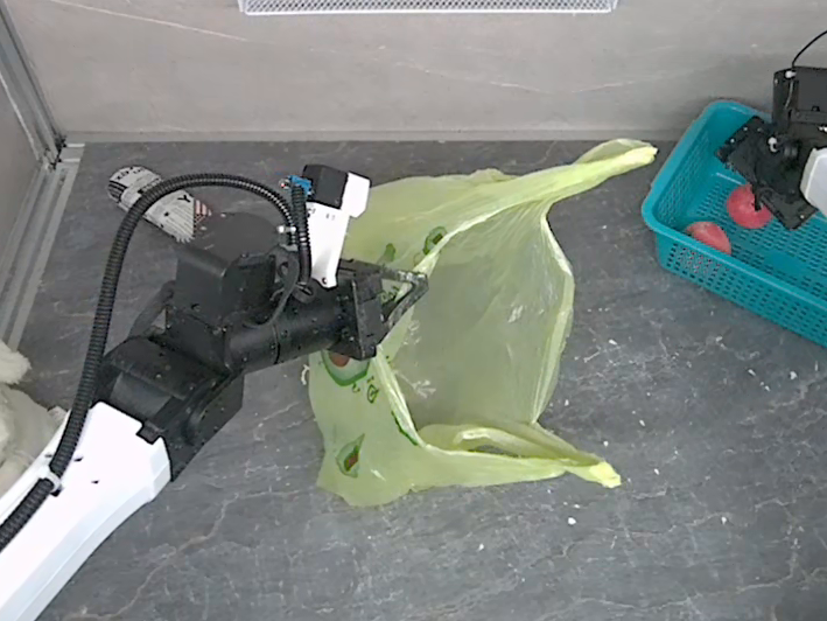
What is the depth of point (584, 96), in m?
1.215
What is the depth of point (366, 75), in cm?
118.5
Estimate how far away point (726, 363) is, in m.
1.006
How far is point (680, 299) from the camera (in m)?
1.058
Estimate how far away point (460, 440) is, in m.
0.730
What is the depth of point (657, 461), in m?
0.930
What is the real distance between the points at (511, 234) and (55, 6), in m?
0.674
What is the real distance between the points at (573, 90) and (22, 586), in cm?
95.2
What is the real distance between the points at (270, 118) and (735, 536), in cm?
81.0
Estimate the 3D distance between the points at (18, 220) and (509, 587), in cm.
83.8
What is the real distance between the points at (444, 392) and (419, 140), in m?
0.423
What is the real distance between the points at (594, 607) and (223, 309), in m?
0.519
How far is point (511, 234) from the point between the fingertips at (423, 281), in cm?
16.0
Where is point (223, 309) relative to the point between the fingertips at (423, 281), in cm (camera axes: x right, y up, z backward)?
-13.5, -0.5, 16.1
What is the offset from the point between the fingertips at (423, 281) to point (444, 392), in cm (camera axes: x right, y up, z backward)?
2.6, -13.7, -20.0
